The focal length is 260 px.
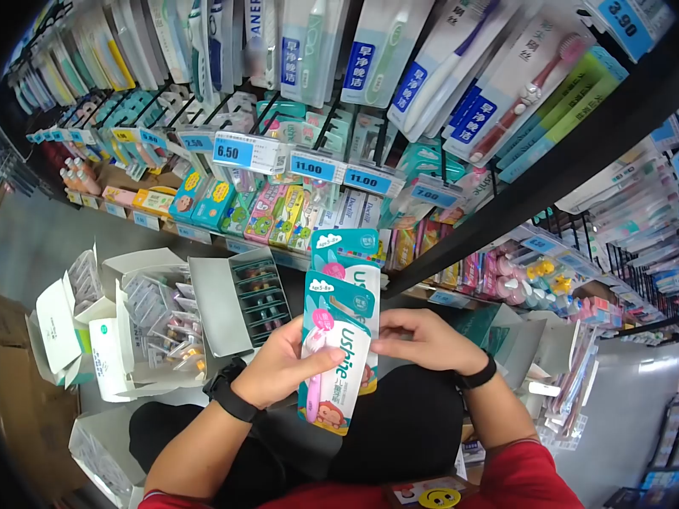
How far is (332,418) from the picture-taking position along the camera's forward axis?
0.287 metres

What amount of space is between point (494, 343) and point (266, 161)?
22.43 inches

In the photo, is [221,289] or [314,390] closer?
[314,390]

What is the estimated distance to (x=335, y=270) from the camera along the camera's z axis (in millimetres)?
285

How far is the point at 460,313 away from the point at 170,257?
71.6 centimetres

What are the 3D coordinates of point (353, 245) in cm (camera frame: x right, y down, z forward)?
(1.5, -1.0, 27.9)

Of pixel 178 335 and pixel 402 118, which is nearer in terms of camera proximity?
pixel 402 118

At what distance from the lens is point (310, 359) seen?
238 millimetres

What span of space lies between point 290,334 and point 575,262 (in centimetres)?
45.8

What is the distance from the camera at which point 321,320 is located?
0.256m

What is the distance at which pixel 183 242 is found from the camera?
67.2 cm

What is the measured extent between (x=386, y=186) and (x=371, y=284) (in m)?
0.114

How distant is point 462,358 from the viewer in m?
0.267

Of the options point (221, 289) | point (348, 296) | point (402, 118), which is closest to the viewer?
point (348, 296)

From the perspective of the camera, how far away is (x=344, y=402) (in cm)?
27.0

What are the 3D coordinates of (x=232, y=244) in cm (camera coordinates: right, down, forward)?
(-24.2, -2.2, 55.4)

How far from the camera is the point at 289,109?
1.098 ft

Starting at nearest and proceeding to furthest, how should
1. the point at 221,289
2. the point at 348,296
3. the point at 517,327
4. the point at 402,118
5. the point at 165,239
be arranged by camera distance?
the point at 348,296
the point at 402,118
the point at 221,289
the point at 517,327
the point at 165,239

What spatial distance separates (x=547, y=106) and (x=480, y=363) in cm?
31.9

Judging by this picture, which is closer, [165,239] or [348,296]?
[348,296]

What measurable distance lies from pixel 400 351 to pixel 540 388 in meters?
0.368

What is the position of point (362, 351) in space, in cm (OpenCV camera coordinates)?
(2.2, 9.4, 24.1)

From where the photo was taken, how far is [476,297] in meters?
0.589
